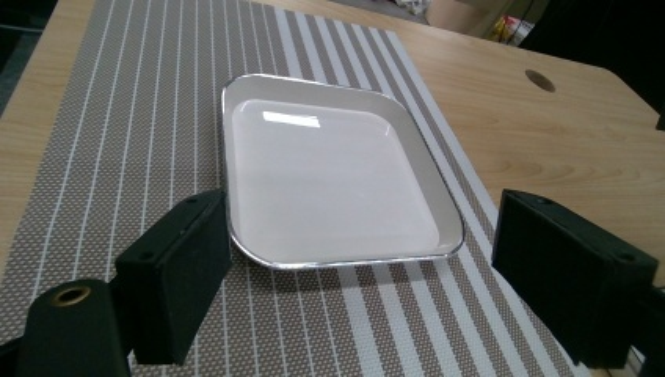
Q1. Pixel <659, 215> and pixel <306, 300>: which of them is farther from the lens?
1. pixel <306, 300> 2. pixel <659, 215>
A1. 2.

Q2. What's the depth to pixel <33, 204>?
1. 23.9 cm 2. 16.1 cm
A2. 2.

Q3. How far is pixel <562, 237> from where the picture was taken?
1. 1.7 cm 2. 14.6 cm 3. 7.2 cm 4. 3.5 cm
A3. 3.

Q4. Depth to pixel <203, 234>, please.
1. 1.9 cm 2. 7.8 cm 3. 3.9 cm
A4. 2.

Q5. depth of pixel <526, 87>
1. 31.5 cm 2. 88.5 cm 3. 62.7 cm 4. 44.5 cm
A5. 4.

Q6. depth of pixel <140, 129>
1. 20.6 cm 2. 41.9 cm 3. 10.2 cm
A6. 1.

